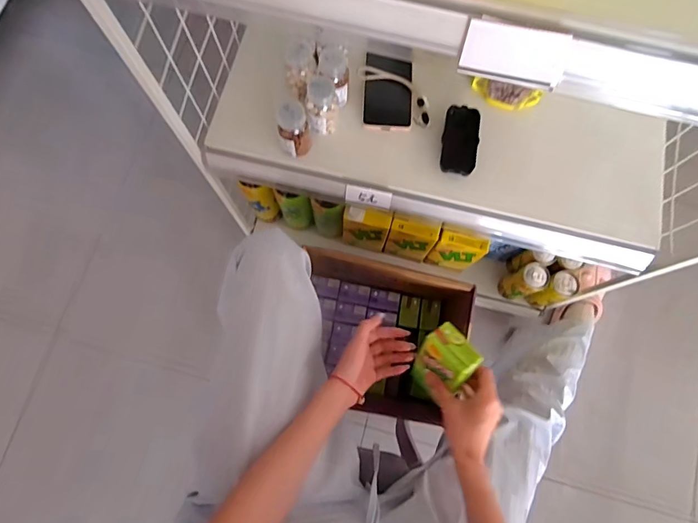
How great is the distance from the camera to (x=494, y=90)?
2.140ft

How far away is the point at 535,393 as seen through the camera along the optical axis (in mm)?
735

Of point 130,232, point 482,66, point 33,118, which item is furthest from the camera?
point 33,118

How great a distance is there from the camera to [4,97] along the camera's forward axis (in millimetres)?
1265

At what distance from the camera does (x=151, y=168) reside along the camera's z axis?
1.179 meters

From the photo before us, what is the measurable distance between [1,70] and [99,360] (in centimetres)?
88.4

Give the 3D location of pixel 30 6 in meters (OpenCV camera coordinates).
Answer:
(-0.920, -0.736, 1.234)

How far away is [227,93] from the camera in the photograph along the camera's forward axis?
0.678 meters

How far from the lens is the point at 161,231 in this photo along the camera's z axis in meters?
1.175

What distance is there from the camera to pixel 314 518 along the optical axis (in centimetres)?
47.5

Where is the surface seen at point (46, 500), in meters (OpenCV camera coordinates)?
(-0.740, 0.585, 1.061)

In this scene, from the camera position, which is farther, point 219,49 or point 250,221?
point 250,221

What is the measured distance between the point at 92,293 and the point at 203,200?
1.213 feet

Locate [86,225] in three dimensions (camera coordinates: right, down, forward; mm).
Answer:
(-685, -94, 1122)

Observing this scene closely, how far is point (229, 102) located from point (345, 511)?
0.599 meters

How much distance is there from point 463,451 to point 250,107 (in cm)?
58.9

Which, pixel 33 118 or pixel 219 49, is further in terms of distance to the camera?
pixel 33 118

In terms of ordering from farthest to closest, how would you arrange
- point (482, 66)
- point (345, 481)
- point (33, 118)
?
point (33, 118) > point (345, 481) > point (482, 66)

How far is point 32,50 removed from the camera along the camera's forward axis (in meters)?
1.277

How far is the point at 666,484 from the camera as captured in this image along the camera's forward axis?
1.191 metres

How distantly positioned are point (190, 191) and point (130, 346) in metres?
0.452

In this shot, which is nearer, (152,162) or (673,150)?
(673,150)

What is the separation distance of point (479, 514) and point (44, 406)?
109.1cm
